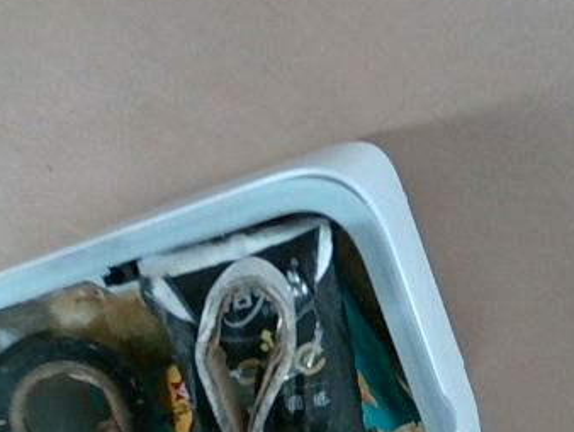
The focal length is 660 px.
Please report the distance between the lens and the spot at pixel (512, 11). Report lengths in centimeters. Tell me briefly. Answer: Approximately 25.5 centimetres.
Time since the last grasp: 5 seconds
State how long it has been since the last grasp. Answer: It has been 5 seconds since the last grasp.
Looking from the camera, how much further away is the spot at pixel (104, 383) than the black-and-white wrapper at pixel (320, 356) in centimeters? Tell me briefly. Answer: The gap is 2.8 centimetres.
camera to the spot at pixel (145, 177) distance pls
Report lengths in centimeters. Tell me briefly. Answer: Looks like 30.3 centimetres.
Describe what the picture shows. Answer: A corner of a white container sits on a plain brownish surface, holding a dark packet, a cardboard loop, a round black ring and other colourful wrappers.
distance from camera to the spot at pixel (180, 424) in centimeters? Tell me briefly. Answer: Roughly 18.9 centimetres from the viewpoint.
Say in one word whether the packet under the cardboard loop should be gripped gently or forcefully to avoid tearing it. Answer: Gently
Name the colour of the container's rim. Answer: White
